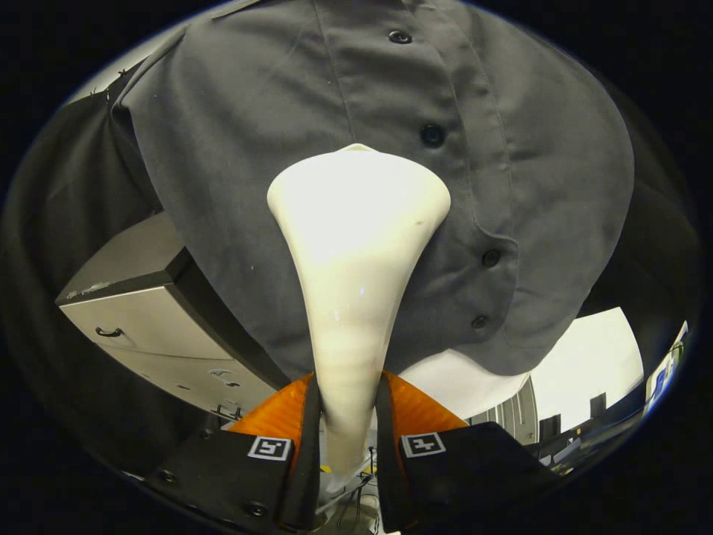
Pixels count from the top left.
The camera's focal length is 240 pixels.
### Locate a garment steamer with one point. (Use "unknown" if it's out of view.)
(356, 245)

